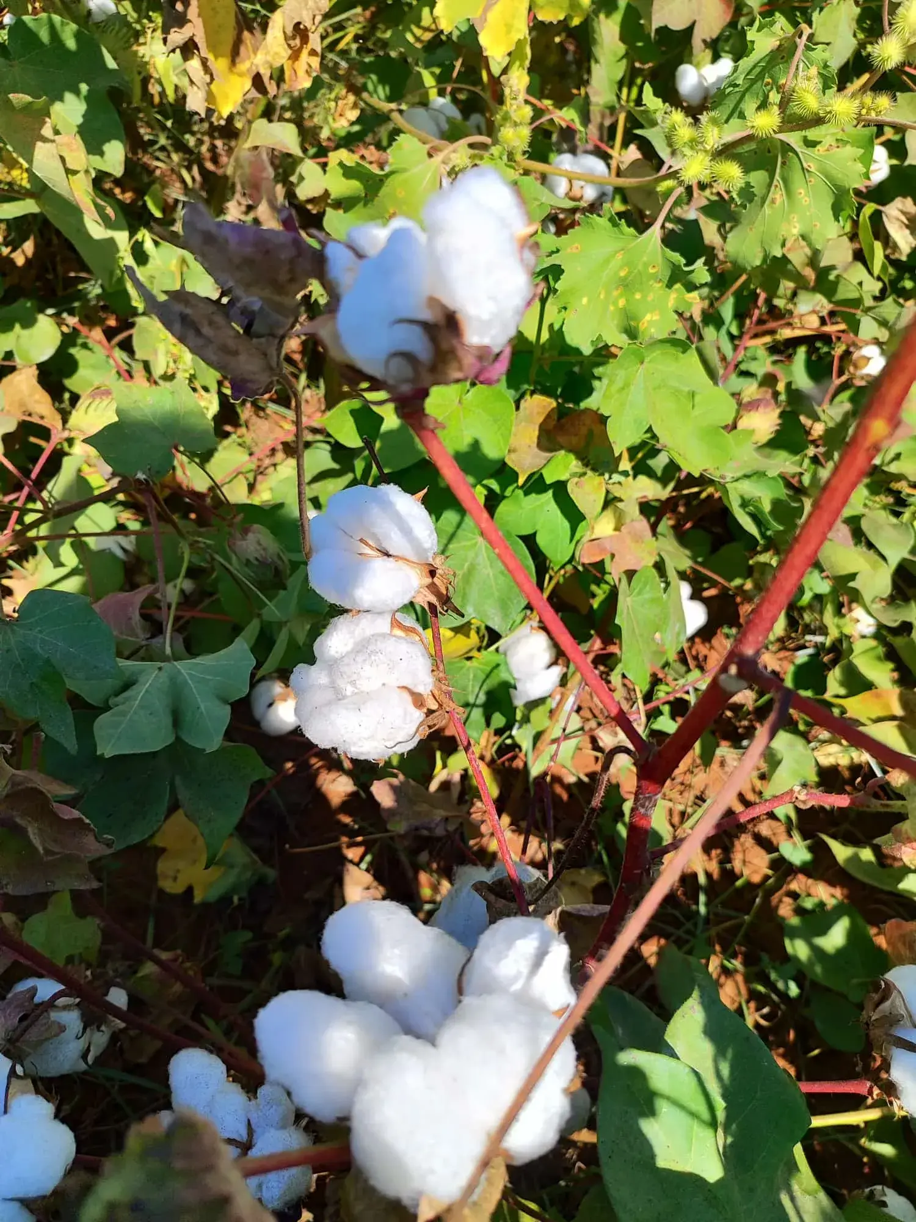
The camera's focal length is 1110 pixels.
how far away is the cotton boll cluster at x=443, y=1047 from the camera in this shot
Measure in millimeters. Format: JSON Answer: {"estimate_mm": 280}
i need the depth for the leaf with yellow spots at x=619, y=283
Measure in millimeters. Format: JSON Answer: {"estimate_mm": 548}
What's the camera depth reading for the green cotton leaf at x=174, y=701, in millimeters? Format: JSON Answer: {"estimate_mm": 487}
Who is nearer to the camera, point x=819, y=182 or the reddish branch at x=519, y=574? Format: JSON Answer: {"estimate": "reddish branch at x=519, y=574"}
